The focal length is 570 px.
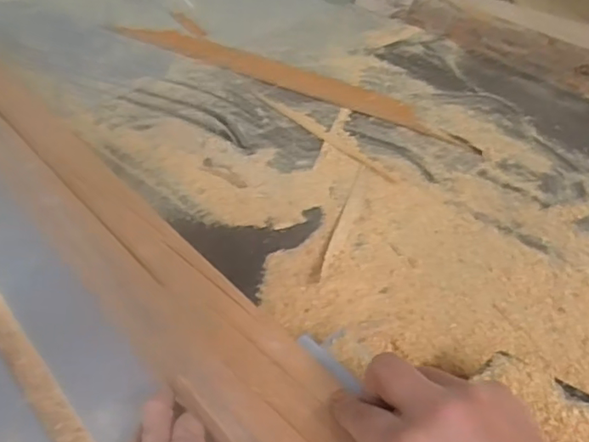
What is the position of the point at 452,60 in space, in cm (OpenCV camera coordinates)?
(24.6, -24.9, 87.4)

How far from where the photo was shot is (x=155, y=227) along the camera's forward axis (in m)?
0.506

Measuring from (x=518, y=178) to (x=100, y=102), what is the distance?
0.592 metres

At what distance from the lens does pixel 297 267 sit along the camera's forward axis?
0.575 m

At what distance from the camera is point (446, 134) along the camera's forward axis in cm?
71.6

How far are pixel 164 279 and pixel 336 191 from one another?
0.263 meters

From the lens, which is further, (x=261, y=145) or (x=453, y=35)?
(x=453, y=35)

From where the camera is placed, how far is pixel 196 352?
406 millimetres

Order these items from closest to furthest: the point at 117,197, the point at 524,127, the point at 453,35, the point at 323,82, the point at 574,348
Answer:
the point at 574,348
the point at 117,197
the point at 524,127
the point at 323,82
the point at 453,35

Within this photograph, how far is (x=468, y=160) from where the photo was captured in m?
0.685

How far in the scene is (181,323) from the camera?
1.396ft

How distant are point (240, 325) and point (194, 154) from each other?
0.354m

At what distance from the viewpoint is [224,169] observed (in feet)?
2.292

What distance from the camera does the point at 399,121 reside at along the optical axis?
75.4cm

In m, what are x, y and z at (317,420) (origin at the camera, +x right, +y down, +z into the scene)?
(0.015, 0.128, 0.363)

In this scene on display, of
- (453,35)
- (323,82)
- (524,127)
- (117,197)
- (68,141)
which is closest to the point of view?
(117,197)

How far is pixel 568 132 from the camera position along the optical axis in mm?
723

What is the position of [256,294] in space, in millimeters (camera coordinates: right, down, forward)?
(-37, 72, 553)

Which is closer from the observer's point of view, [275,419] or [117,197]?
[275,419]

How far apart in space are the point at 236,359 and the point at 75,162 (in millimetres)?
308

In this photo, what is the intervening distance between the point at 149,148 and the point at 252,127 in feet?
0.459

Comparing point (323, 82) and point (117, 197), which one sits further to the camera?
point (323, 82)

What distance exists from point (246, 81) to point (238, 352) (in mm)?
546
